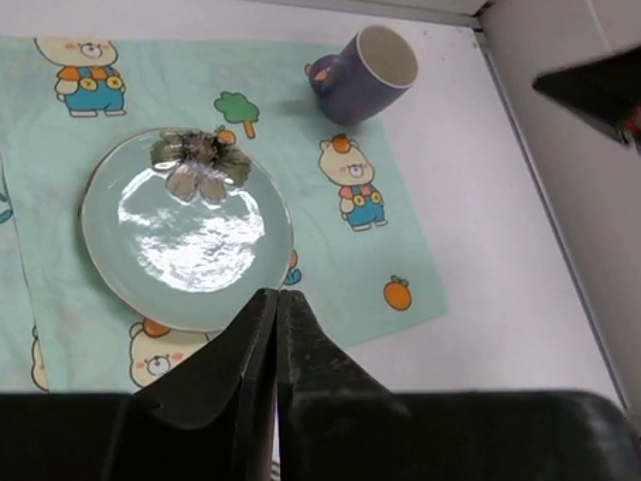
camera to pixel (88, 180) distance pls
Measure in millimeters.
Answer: approximately 477 mm
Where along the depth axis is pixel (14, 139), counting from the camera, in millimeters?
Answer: approximately 459 mm
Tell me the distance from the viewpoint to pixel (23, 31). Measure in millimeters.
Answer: approximately 496 mm
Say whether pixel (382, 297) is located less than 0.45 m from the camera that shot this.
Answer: no
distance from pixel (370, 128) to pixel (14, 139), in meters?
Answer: approximately 0.398 m
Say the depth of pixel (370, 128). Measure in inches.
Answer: approximately 27.1 in
